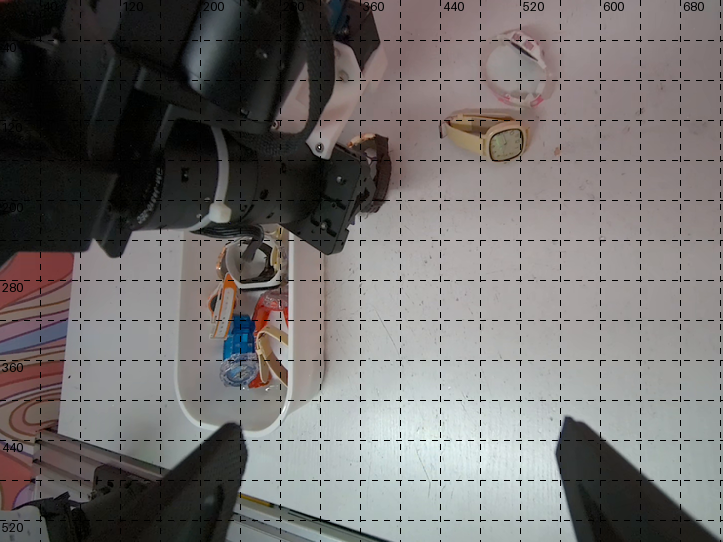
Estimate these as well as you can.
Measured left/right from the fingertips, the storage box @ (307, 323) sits ten centimetres to the left.
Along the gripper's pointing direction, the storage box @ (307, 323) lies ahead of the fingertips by twenty-one centimetres.
